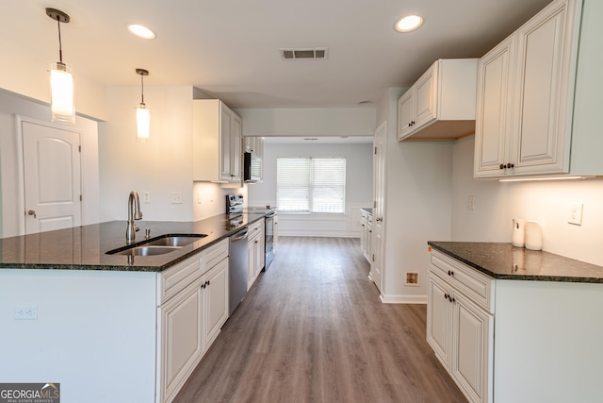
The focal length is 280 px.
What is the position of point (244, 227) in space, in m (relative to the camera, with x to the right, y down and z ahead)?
(-0.62, 0.29, 3.00)

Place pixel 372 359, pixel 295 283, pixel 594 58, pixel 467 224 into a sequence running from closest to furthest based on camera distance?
pixel 594 58
pixel 372 359
pixel 467 224
pixel 295 283

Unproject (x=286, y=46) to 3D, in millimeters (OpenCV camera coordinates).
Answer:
(-115, -1221, 2180)

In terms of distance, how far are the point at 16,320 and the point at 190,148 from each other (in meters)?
2.01

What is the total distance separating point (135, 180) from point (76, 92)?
3.24 feet

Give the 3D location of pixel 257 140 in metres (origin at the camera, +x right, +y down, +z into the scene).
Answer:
(-0.81, -1.14, 5.12)

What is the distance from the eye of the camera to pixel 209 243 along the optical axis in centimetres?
204

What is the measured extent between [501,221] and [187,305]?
2417 millimetres

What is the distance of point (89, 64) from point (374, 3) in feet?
8.22

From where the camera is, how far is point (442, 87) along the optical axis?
2.05m

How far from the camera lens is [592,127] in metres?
1.29

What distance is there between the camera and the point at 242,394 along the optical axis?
1759 mm

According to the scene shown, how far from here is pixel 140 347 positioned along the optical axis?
1479 mm

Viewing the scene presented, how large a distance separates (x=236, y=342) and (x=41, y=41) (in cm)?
285

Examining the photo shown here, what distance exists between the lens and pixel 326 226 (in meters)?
7.40

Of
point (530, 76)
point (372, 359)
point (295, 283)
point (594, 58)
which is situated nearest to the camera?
point (594, 58)

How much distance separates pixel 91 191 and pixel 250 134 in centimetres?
249

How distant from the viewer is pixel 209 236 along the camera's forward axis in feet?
7.55

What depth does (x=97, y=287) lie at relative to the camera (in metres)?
1.47

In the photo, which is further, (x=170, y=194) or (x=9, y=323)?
(x=170, y=194)

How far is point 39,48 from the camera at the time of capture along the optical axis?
2.25m

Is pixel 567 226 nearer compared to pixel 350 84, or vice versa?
pixel 567 226

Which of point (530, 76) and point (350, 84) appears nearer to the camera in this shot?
point (530, 76)
